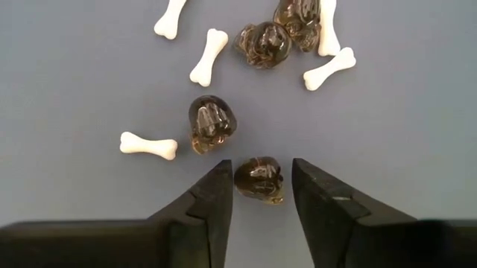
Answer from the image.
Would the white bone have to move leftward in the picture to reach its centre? no
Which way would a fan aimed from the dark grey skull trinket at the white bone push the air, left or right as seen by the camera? left
